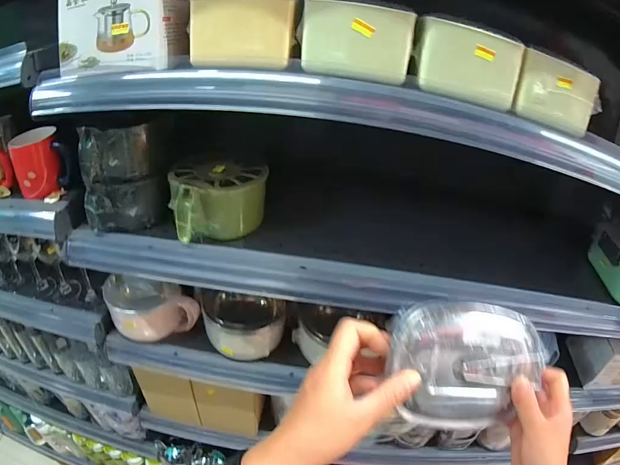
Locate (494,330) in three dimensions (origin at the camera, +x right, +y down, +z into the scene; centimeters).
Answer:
(17.1, 8.6, 30.3)

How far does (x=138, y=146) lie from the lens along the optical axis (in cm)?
47.9

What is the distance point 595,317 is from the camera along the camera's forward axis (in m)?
0.484

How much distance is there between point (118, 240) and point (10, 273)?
45.0 centimetres

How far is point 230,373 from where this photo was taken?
2.005 ft

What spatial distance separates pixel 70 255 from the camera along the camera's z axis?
494mm

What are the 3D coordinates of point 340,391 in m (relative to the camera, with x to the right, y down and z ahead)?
(0.025, 0.126, 0.275)

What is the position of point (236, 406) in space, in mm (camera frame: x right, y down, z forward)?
(-155, 364, 709)

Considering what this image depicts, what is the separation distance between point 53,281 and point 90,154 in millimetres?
423

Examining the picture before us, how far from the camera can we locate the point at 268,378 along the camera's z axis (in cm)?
60.2

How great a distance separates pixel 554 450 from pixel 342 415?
21.7 centimetres

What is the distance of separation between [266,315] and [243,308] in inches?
1.66

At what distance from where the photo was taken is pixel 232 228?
50.1 centimetres

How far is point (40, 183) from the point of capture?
48.0 centimetres

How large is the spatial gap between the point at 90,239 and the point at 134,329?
19.2cm

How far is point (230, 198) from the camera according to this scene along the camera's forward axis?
18.91 inches

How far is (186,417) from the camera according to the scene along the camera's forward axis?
0.759 meters
